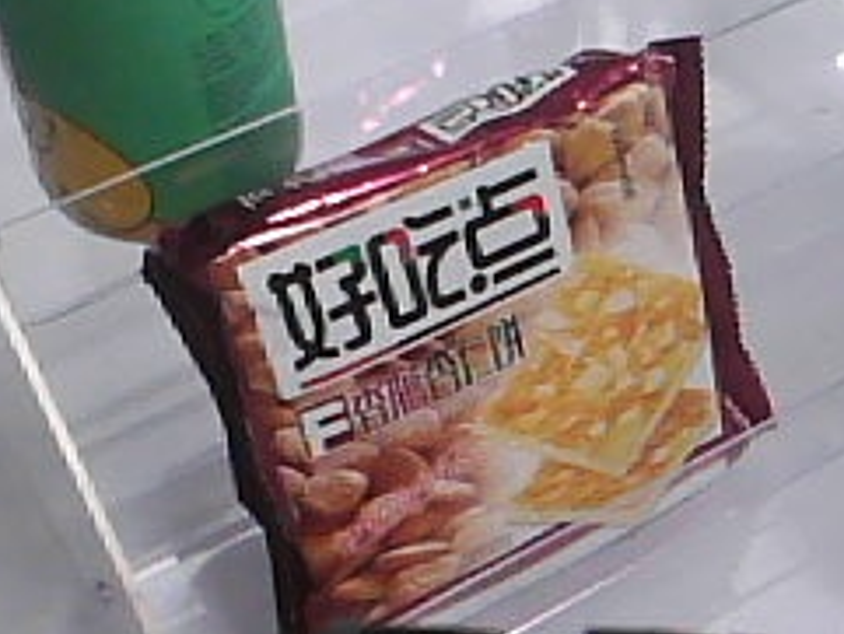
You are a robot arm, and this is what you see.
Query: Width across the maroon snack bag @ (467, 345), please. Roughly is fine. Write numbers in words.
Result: Fourteen centimetres
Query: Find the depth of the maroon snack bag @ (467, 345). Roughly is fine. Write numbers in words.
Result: Forty-one centimetres
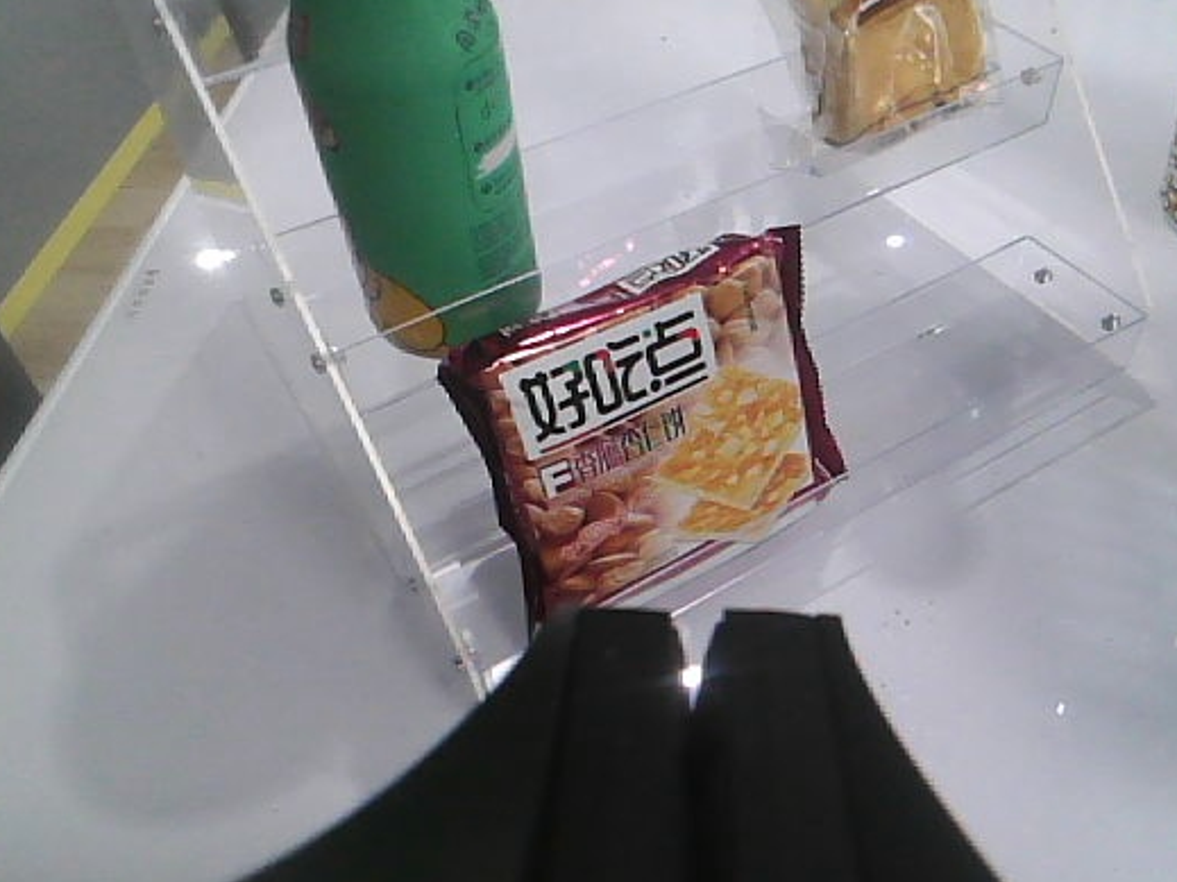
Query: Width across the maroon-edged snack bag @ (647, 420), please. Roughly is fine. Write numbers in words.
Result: Fourteen centimetres
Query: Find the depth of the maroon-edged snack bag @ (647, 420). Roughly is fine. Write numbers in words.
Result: Forty centimetres
